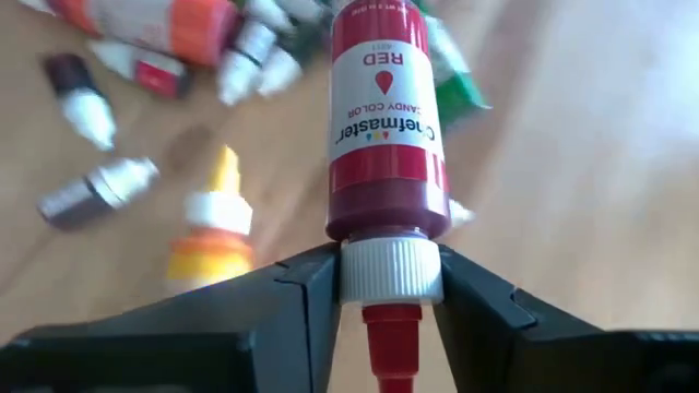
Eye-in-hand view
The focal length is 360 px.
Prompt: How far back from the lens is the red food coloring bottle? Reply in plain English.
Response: It's about 10 cm away.

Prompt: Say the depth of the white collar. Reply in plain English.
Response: It's 8 cm away.

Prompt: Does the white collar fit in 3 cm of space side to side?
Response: Yep.

